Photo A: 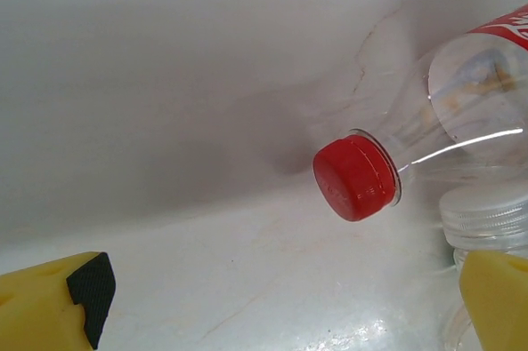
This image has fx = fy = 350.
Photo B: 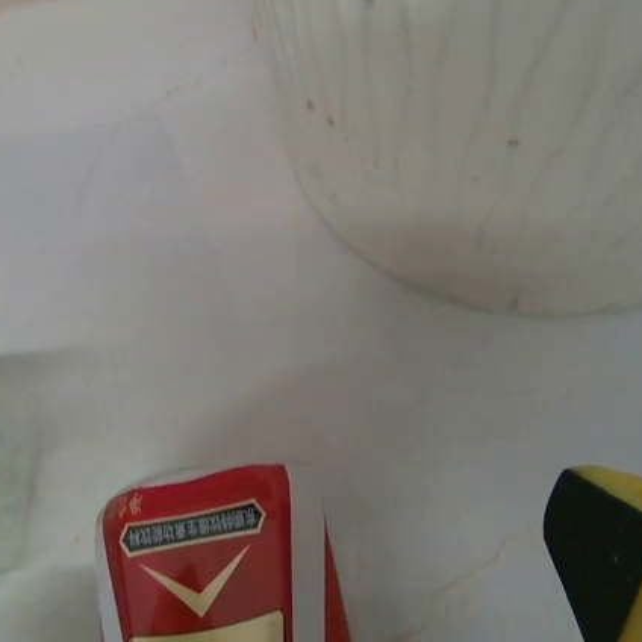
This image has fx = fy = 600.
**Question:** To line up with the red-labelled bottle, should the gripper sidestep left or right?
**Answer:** left

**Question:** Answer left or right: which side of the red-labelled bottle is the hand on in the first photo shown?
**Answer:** left

